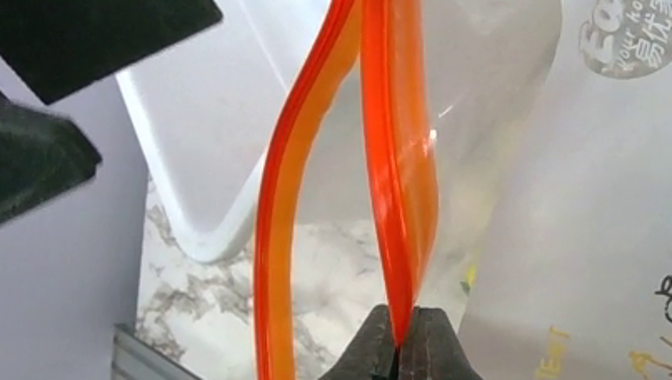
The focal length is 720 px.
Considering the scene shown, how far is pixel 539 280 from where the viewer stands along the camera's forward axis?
0.159 meters

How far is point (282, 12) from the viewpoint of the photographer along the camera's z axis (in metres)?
0.577

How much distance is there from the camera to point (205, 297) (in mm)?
679

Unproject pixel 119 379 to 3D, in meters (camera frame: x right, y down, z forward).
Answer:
(-0.236, 0.210, 0.829)

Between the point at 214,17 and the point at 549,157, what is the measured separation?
104 millimetres

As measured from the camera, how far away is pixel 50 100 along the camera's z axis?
0.789 feet

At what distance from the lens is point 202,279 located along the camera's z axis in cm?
68.8

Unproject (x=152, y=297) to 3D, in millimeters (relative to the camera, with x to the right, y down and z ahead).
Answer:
(-184, 111, 769)

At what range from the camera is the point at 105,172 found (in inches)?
31.64

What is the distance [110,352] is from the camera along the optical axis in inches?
33.08

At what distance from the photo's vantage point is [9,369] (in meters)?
0.775

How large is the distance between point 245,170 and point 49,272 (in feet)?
1.410

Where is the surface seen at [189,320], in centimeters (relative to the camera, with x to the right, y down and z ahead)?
(-13.6, 12.5, 70.5)

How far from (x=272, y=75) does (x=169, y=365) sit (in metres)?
0.342

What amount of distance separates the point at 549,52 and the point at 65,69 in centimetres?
14.6

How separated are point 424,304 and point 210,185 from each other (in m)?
0.293

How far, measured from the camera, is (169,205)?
403 millimetres

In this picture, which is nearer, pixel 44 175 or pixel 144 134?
pixel 44 175

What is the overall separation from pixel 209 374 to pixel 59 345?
22.0 cm
